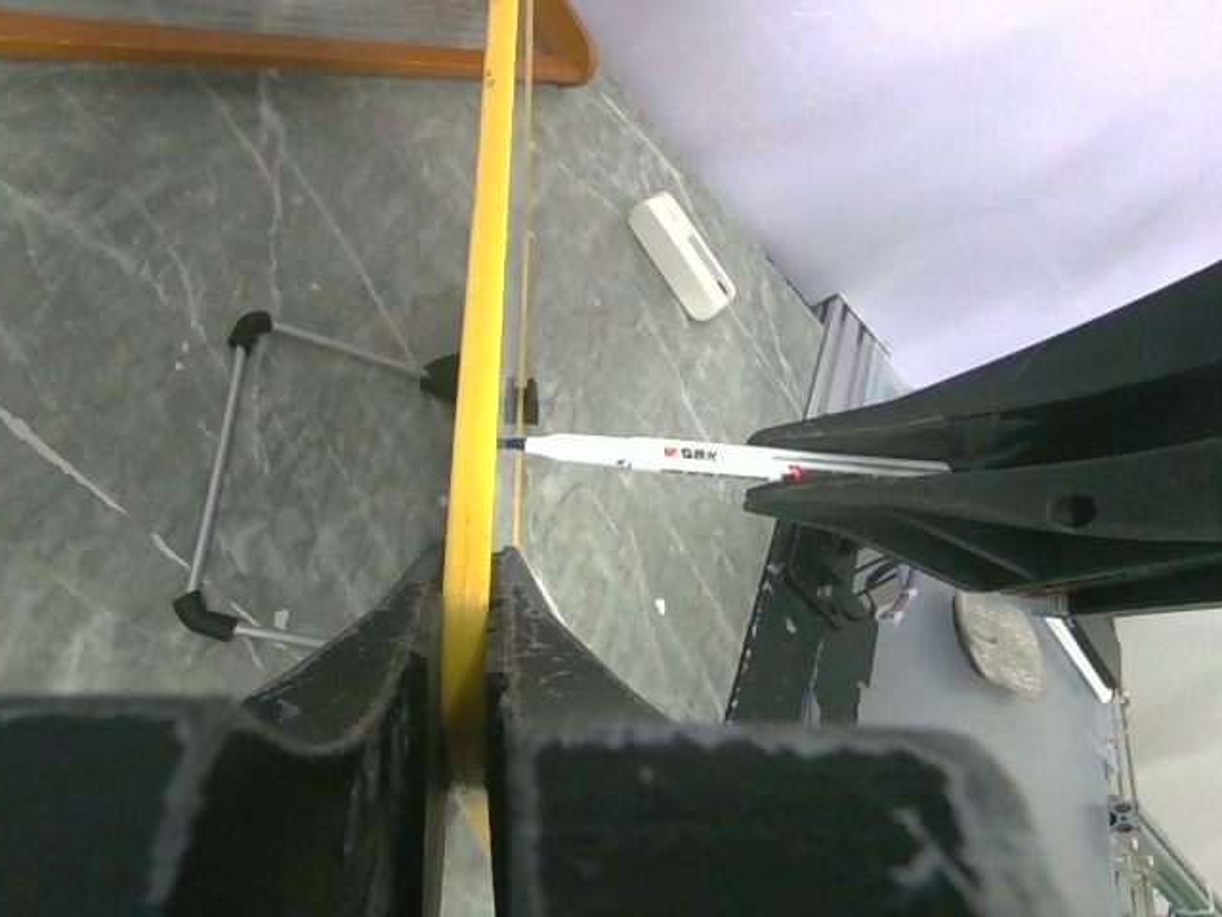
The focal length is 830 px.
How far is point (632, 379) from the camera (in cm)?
57.5
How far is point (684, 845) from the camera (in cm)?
3.2
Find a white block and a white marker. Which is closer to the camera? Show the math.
White block: at (682, 255), depth ≈ 63.1 cm
White marker: at (655, 453), depth ≈ 22.7 cm
Comparison: 22.7 < 63.1
Closer: white marker
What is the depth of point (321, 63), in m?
0.487
